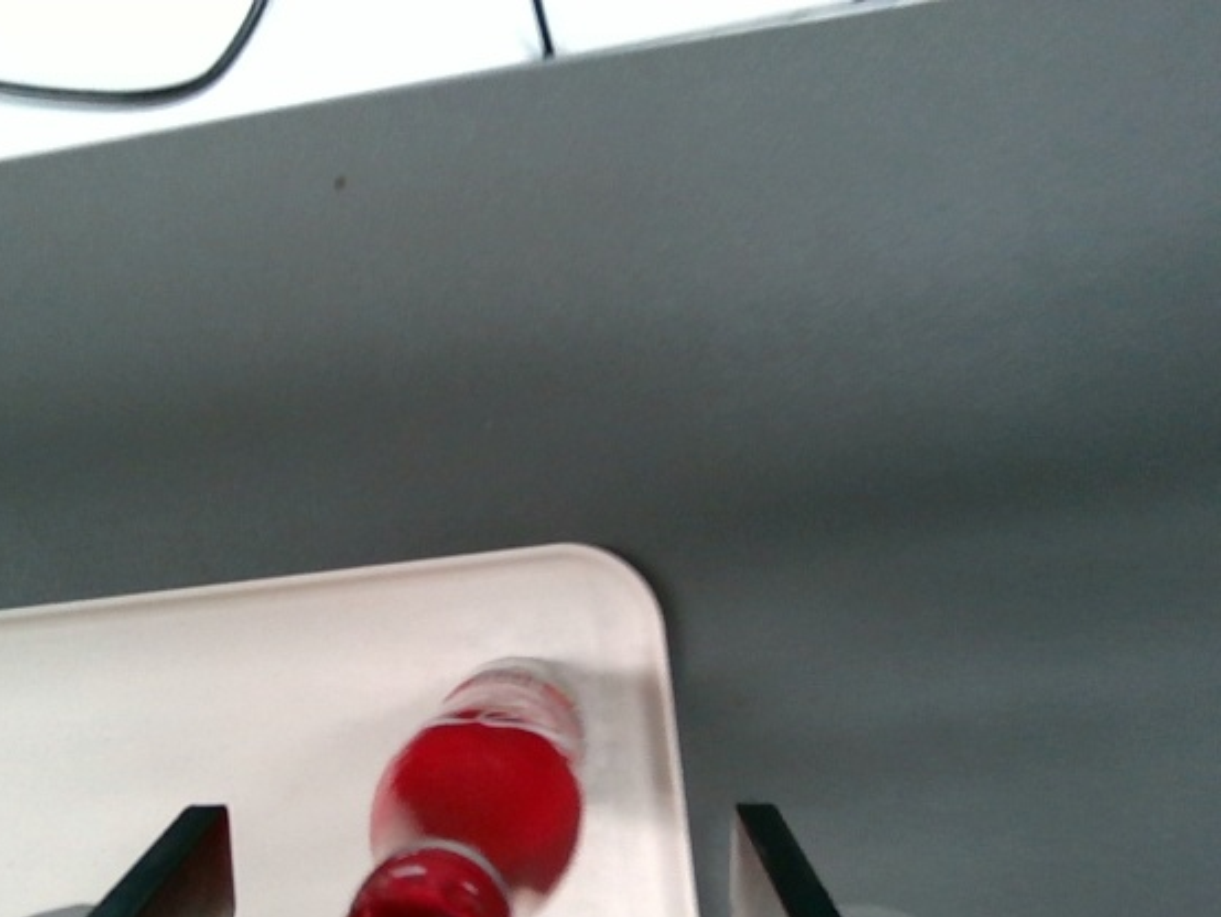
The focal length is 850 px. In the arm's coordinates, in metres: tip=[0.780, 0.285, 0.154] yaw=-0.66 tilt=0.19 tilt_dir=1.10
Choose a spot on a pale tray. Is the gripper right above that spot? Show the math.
Pale tray: pixel (142, 726)
Spot straight below the gripper: (496, 759)
Offset right in the image ≈ -0.141 m
Offset up in the image ≈ -0.007 m (as if seen from straight overhead; perspective puts the point's pixel above the landing spot)
Image right, in the arm's axes = (cos(yaw), sin(yaw)) = (cos(-0.66), sin(-0.66)) = (0.790, -0.613)
Image up, in the arm's axes = (-sin(yaw), cos(yaw)) = (0.613, 0.790)
Move = offset right * image right + offset up * image up = -0.141 * (0.790, -0.613) + (-0.007) * (0.613, 0.790) = (-0.116, 0.081) m
Goal = tip + move = (0.780, 0.285) + (-0.116, 0.081) = (0.664, 0.366) m
Length of the move = sqrt((-0.116)^2 + 0.081^2) = 0.141 m
Lined up (within 0.02 m)? 0.141 >= 0.02, so no
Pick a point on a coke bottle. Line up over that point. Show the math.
Coke bottle: pixel (483, 807)
Spot straight below the gripper: (496, 759)
Offset right in the image ≈ -0.003 m
Offset up in the image ≈ -0.010 m
Image right, in the arm's axes = (cos(yaw), sin(yaw)) = (cos(-0.66), sin(-0.66)) = (0.790, -0.613)
Image up, in the arm's axes = (-sin(yaw), cos(yaw)) = (0.613, 0.790)
Move = offset right * image right + offset up * image up = -0.003 * (0.790, -0.613) + (-0.010) * (0.613, 0.790) = (-0.009, -0.006) m
Goal = tip + move = (0.780, 0.285) + (-0.009, -0.006) = (0.771, 0.279) m
Length of the move = sqrt((-0.009)^2 + (-0.006)^2) = 0.011 m
Lined up to begin with (within 0.02 m)? 0.011 < 0.02, so yes
